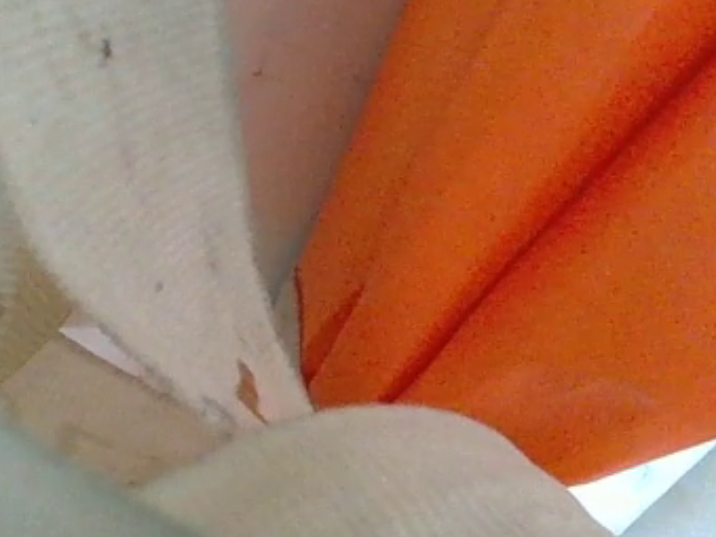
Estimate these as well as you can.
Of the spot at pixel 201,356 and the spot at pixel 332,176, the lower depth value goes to the spot at pixel 201,356.
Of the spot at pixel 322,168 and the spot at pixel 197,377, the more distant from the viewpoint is the spot at pixel 322,168.
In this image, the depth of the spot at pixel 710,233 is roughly 3 inches.
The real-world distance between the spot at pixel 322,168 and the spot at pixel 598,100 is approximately 2 inches.
